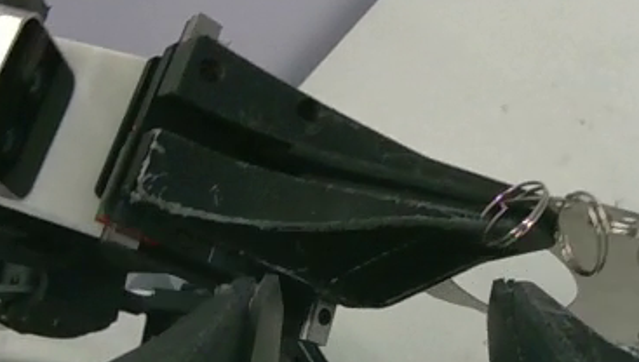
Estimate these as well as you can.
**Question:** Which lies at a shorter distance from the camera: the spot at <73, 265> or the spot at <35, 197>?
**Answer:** the spot at <35, 197>

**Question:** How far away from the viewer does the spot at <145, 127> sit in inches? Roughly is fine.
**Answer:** around 9 in

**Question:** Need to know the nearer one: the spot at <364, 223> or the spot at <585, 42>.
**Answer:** the spot at <364, 223>

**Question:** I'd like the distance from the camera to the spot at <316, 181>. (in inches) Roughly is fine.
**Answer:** around 9 in

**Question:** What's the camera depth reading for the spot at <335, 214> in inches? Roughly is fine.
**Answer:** around 9 in

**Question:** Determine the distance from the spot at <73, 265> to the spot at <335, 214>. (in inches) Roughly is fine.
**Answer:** around 7 in

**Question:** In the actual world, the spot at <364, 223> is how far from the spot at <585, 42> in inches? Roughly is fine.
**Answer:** around 17 in

